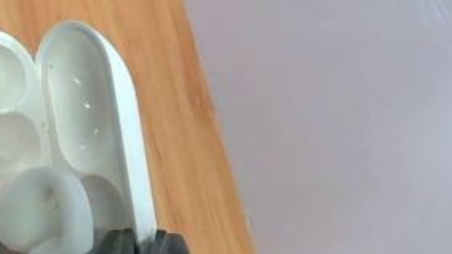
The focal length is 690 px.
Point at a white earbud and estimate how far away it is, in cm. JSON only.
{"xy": [42, 208], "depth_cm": 13.9}
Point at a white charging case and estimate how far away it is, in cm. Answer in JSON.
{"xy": [10, 112], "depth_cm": 14.6}
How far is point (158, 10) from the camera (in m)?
0.690
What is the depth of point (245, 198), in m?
0.656
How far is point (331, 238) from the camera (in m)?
0.589
